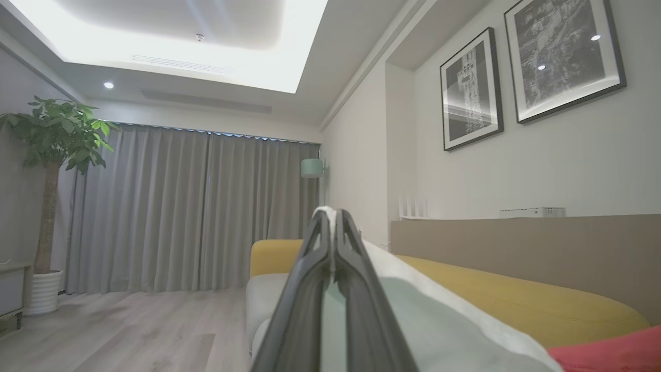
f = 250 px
which nearer point column 390, row 115 vs point column 568, row 195 - point column 568, row 195
depth at point column 284, row 106 - 331 centimetres
point column 551, row 303 z-depth - 62 centimetres
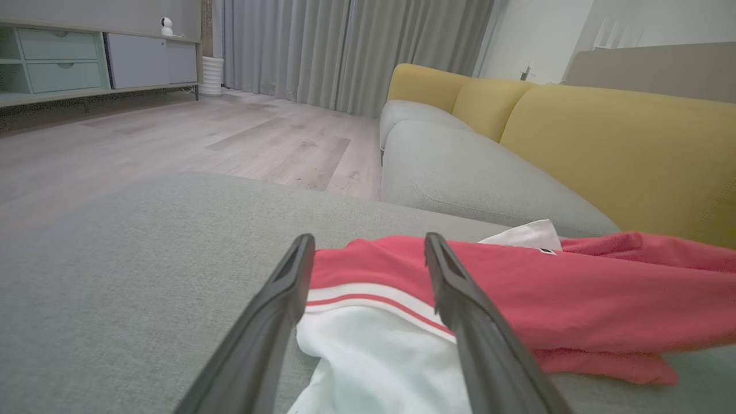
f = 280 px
which nearer point column 288, row 307 vs point column 388, row 319 - point column 288, row 307
depth at point column 395, row 73 - 267 centimetres
point column 340, row 148 z-depth - 205 centimetres
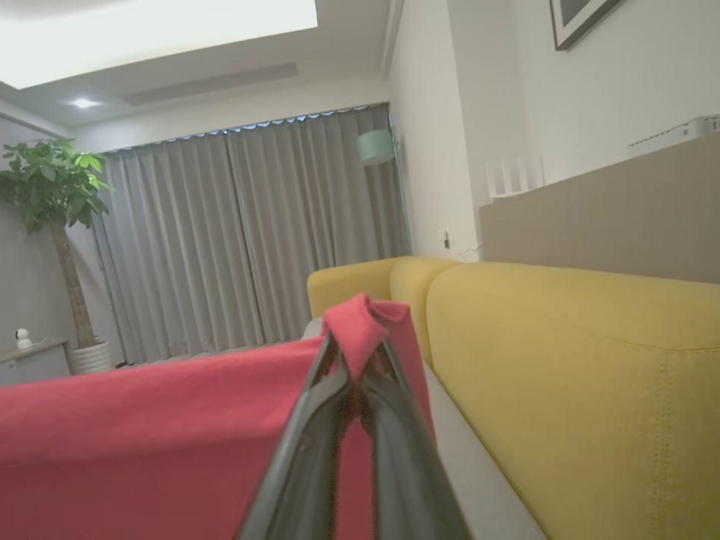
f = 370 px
which nearer point column 505, row 254 vs point column 495, row 100 - point column 505, row 254
depth at point column 186, row 297 - 361 centimetres
point column 228, row 95 z-depth - 351 centimetres
